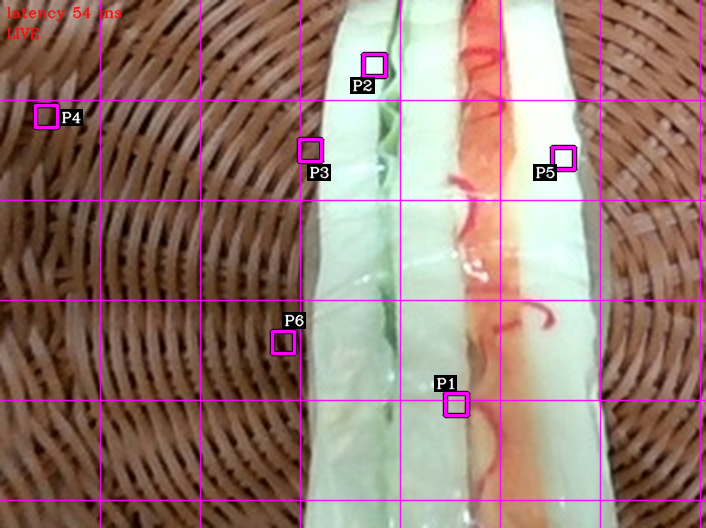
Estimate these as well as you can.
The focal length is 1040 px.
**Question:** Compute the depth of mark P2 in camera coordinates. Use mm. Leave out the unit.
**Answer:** 207

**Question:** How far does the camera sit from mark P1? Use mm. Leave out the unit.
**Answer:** 164

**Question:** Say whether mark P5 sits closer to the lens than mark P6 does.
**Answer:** yep

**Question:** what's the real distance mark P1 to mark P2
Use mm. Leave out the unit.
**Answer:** 76

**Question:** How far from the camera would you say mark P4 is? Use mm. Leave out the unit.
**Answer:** 255

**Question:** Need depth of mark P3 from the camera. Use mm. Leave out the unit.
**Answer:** 249

